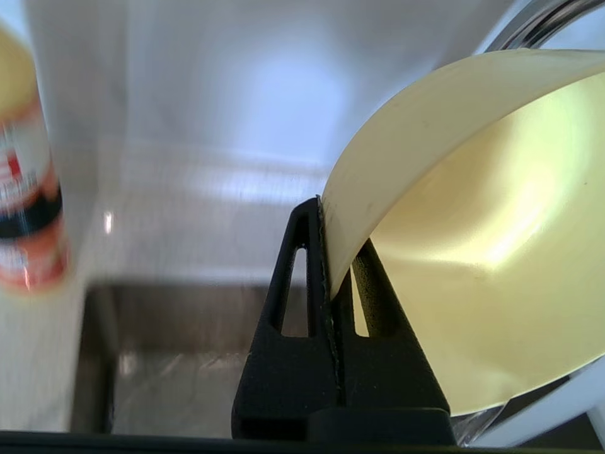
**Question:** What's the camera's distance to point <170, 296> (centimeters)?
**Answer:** 36.5cm or so.

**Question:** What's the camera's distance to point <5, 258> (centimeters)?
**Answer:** 23.8cm or so.

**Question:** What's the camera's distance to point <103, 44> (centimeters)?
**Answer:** 28.4cm or so.

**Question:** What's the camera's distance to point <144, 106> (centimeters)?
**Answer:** 33.0cm or so.

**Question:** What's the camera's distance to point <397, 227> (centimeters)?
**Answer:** 16.6cm or so.

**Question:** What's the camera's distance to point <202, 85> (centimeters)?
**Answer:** 32.5cm or so.

